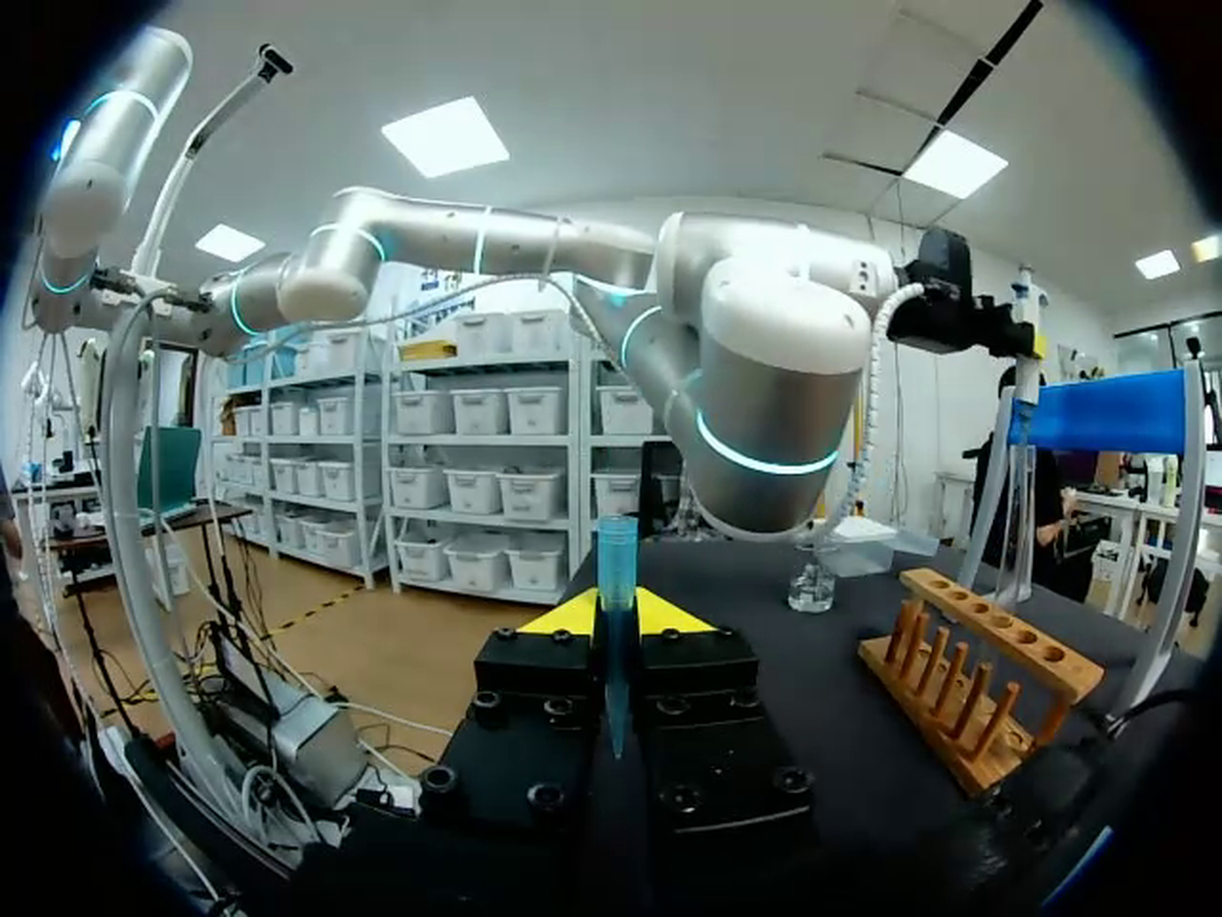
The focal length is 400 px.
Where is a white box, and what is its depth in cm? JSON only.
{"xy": [537, 409], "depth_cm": 196.4}
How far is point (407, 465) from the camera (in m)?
2.529
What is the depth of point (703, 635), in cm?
8.7
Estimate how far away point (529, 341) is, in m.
2.005
